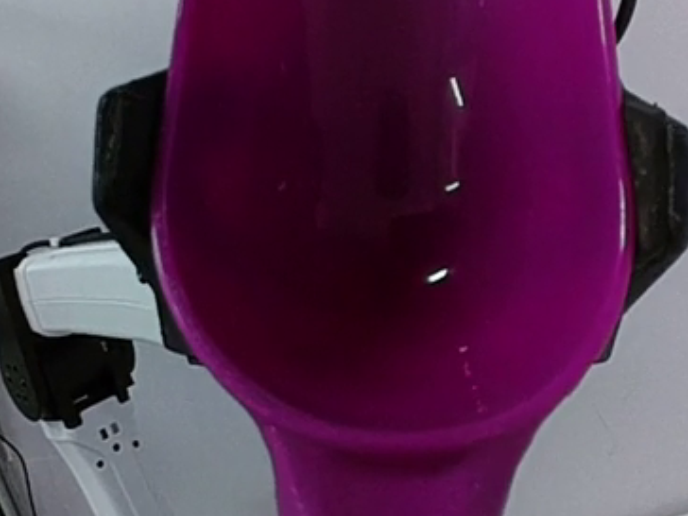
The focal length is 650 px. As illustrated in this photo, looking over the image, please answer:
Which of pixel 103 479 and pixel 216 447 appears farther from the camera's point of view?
pixel 216 447

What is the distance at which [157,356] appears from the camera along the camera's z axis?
2.118 ft

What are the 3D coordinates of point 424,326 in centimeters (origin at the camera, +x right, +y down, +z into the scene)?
(1.1, 0.9, 8.6)

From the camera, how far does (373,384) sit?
73 millimetres

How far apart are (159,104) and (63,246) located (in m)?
0.336

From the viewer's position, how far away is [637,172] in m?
0.071

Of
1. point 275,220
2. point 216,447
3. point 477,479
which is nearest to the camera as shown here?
point 477,479

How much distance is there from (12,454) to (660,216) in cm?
78.4

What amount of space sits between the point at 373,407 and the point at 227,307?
0.022 metres

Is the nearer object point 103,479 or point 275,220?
point 275,220

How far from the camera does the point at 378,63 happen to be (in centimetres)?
9.5

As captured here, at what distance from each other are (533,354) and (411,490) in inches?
0.87

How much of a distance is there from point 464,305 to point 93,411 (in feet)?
1.360

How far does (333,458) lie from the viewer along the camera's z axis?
62 mm

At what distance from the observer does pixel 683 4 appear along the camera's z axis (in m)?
0.576

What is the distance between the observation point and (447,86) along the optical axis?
3.72 inches

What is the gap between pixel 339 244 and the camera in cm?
9.5

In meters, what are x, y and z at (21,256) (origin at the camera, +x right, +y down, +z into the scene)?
(-0.216, -0.002, 0.400)

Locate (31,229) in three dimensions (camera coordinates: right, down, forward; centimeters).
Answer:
(-32.4, -3.0, 62.2)

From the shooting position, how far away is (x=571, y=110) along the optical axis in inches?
3.21

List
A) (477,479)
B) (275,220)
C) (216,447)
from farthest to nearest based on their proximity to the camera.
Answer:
1. (216,447)
2. (275,220)
3. (477,479)

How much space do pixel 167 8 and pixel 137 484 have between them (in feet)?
1.403
